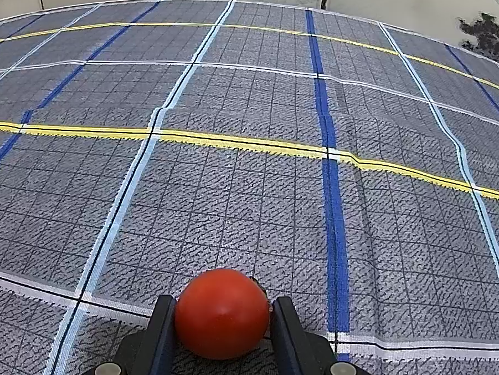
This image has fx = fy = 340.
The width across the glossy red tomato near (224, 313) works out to 31 mm.
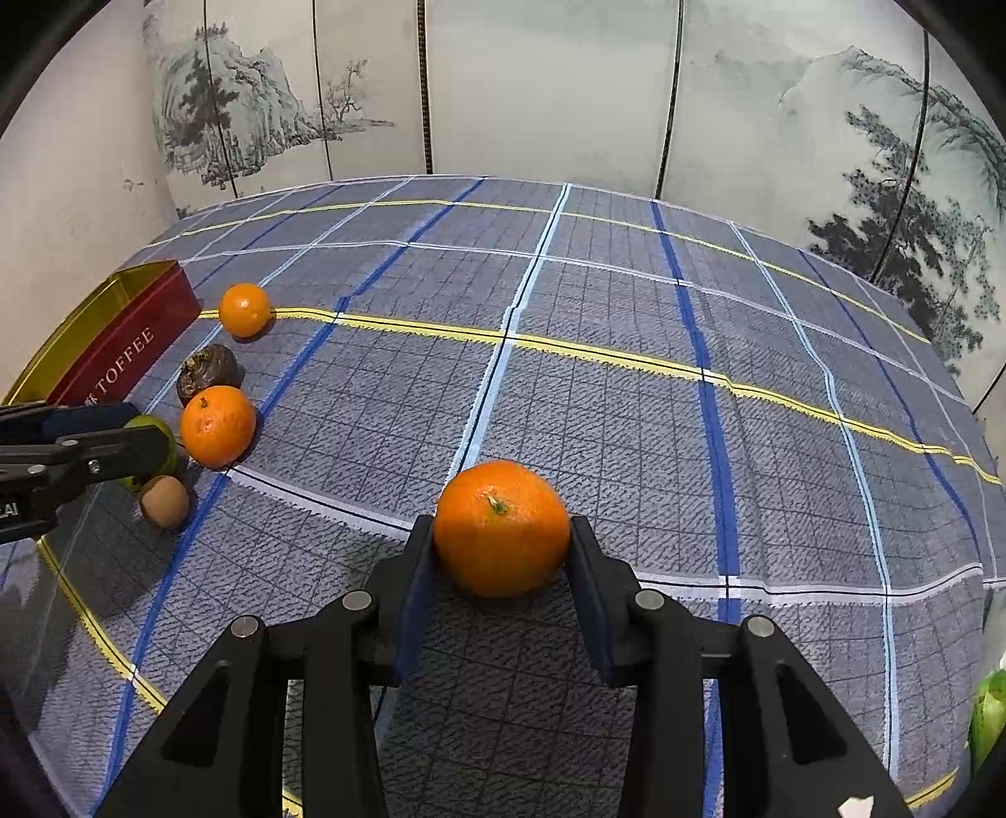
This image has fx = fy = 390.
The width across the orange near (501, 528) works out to 38 mm.
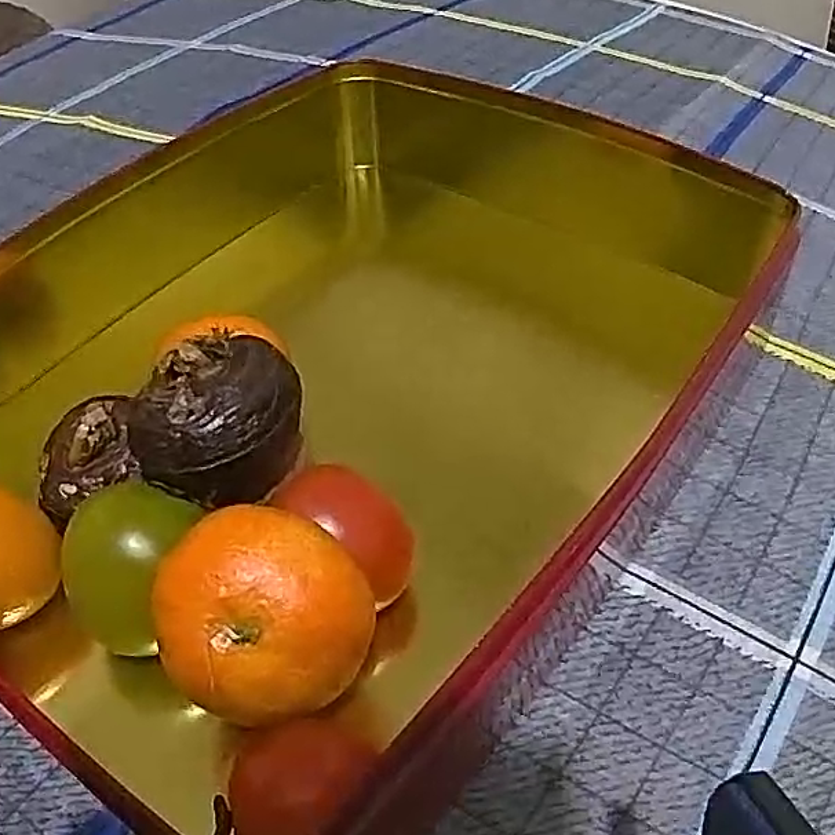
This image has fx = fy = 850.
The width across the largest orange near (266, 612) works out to 38 mm.
